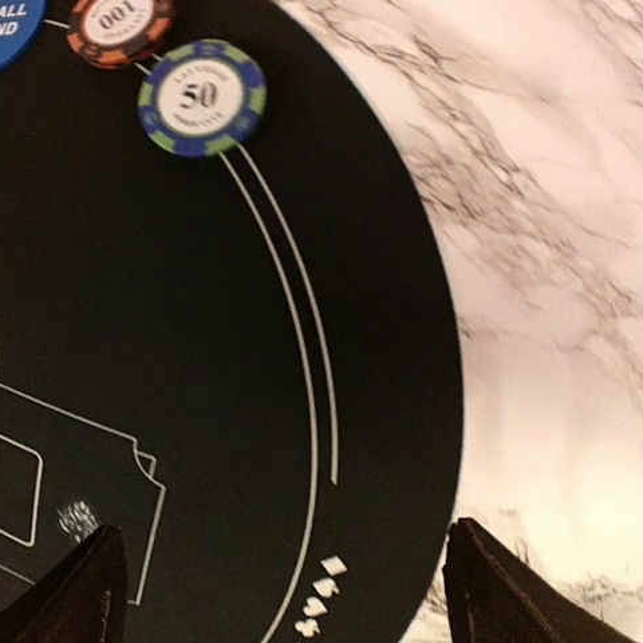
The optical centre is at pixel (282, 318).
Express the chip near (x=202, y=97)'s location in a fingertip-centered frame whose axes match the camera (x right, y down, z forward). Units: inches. -1.0, -4.7, 1.5
